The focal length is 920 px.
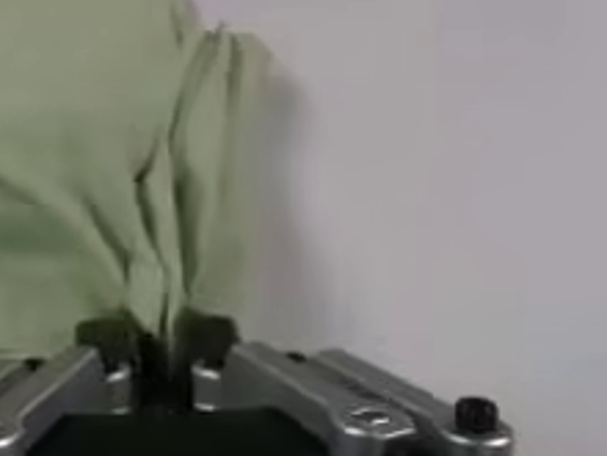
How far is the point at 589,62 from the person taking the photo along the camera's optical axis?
45.5 cm

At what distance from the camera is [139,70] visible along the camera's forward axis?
1.131 ft

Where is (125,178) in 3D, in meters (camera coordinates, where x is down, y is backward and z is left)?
(-0.016, -0.288, 0.057)

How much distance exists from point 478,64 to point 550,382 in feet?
0.635

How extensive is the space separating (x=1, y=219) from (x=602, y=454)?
0.182 meters

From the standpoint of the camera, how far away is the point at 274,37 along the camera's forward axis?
41.1 centimetres

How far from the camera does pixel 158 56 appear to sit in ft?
1.166

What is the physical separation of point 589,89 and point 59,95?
24.2cm

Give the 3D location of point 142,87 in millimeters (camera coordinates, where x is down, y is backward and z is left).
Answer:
(-53, -335, 61)

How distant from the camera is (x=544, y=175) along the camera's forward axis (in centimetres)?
36.6

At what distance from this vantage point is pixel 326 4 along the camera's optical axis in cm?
44.8

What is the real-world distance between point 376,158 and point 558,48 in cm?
15.7

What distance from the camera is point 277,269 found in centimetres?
29.0

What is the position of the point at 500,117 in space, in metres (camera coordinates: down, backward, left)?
(-0.046, -0.394, -0.080)

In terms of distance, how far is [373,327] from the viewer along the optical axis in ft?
0.916

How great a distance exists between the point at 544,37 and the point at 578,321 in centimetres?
20.8

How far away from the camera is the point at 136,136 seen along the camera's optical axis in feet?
1.001

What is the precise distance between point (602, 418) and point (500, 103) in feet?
0.563
